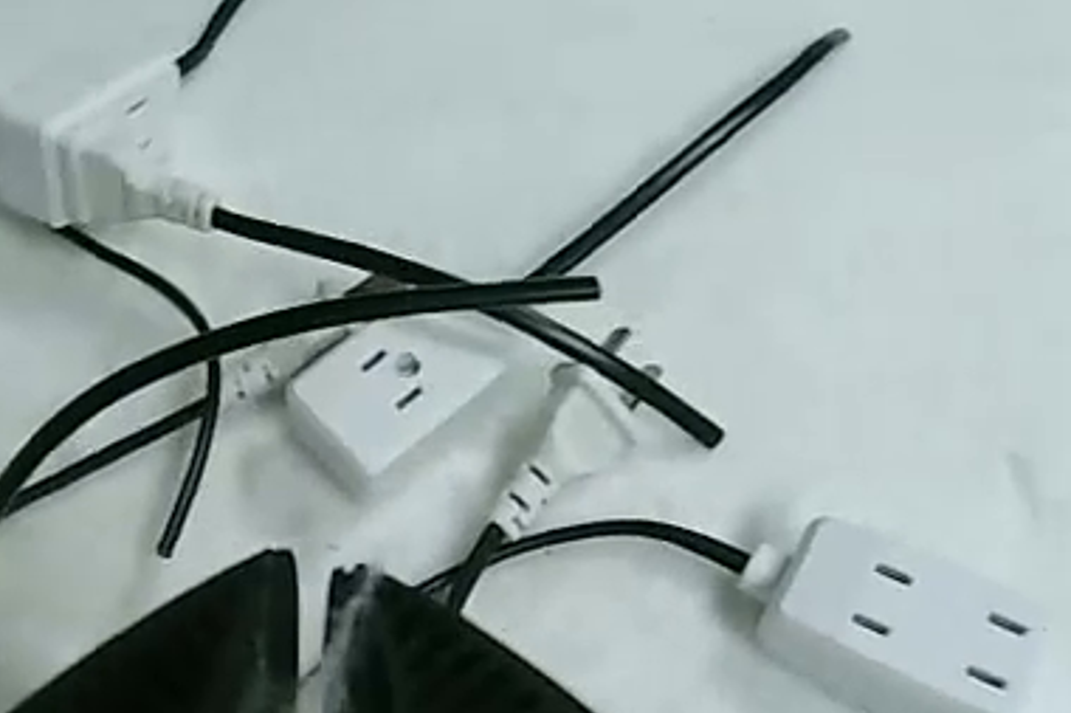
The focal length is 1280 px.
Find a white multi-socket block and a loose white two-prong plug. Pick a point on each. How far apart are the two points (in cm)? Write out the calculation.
White multi-socket block: pixel (894, 627), depth ≈ 23.9 cm
Loose white two-prong plug: pixel (590, 410), depth ≈ 26.3 cm
Gap across the image ≈ 6.5 cm
Depth gap = 26.3 − 23.9 = 2.4 cm
Distance = √(gap across the image² + depth gap²) = √(6.5² + 2.4²) = 6.9 cm
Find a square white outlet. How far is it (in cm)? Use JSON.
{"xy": [384, 401], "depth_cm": 26.4}
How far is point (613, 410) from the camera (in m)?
0.264
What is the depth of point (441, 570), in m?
0.269
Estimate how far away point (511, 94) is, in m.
0.320
